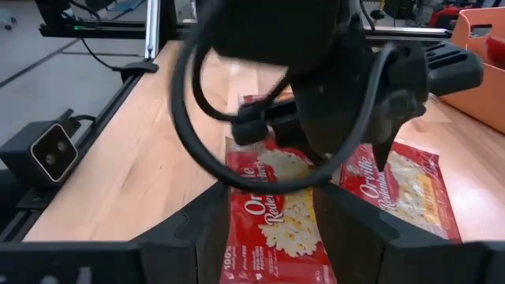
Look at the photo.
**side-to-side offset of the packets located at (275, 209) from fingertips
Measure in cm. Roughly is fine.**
Best guess: 1 cm to the right.

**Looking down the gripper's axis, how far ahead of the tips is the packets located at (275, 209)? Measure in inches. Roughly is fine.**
About 3 in, forward only.

